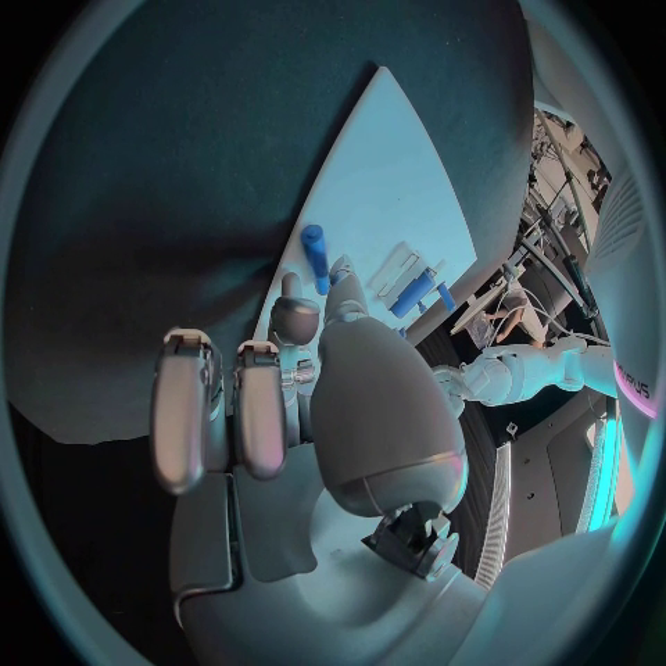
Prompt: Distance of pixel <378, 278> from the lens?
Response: The camera is 19.4 centimetres from pixel <378, 278>.

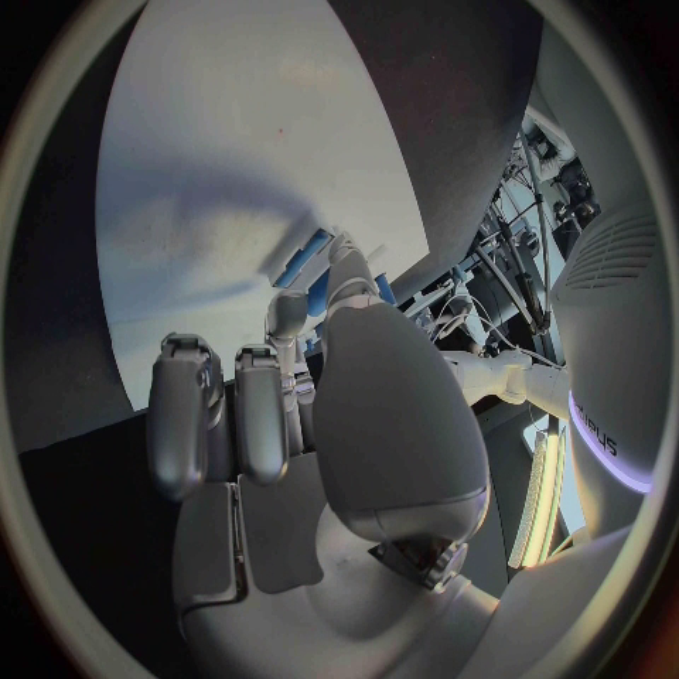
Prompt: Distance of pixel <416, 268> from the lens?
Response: The camera is 37.2 centimetres from pixel <416, 268>.

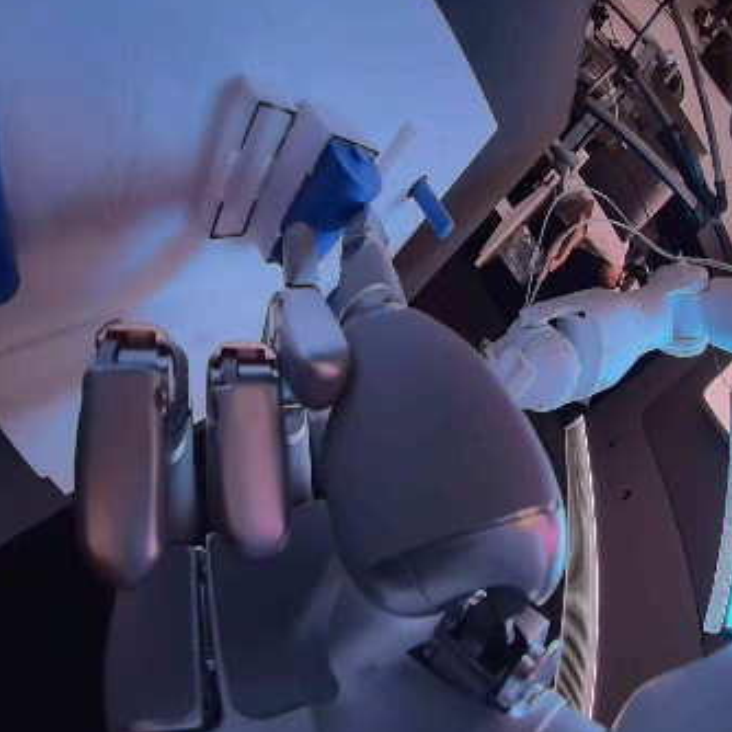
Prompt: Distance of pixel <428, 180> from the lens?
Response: The camera is 24.1 centimetres from pixel <428, 180>.

